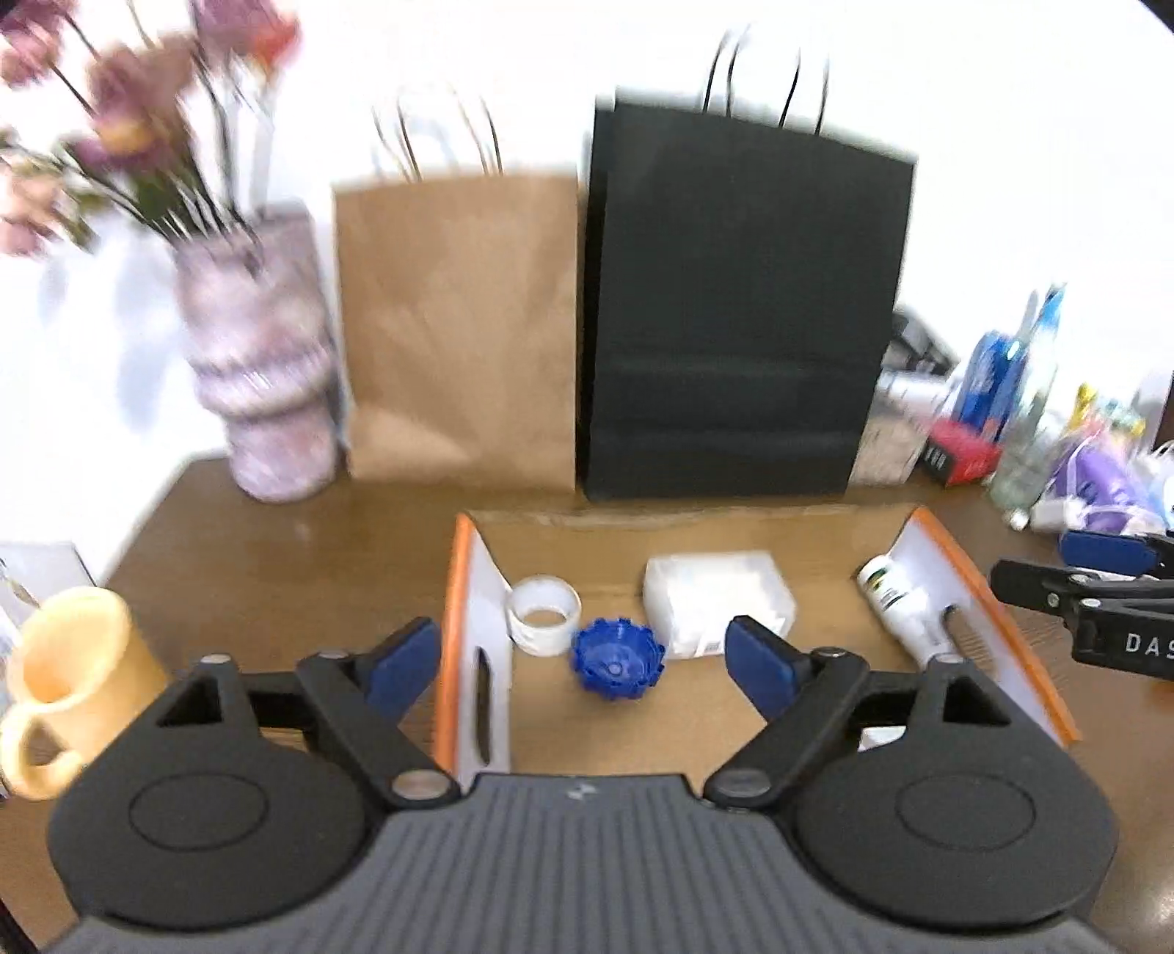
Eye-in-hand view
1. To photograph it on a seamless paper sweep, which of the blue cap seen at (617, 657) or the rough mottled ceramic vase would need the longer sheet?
The rough mottled ceramic vase
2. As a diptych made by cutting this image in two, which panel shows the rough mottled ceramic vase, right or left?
Left
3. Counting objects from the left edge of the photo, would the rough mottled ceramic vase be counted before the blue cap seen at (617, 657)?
Yes
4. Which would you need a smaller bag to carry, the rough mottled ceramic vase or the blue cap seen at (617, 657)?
The blue cap
